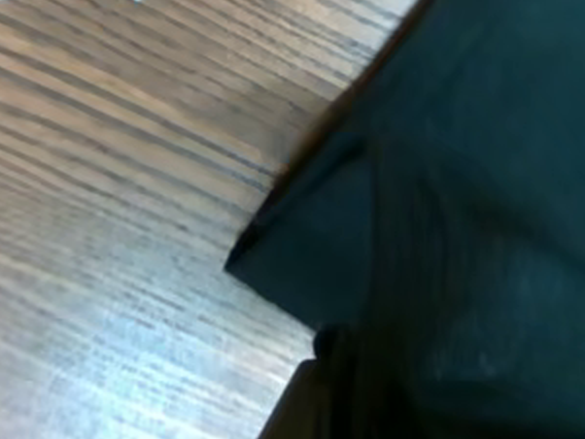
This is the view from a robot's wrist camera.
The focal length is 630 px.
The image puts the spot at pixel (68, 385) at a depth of 21.8cm.
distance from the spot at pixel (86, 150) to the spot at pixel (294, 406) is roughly 13.4cm
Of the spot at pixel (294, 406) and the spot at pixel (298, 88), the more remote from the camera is the spot at pixel (298, 88).
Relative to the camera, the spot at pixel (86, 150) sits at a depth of 19.1cm.
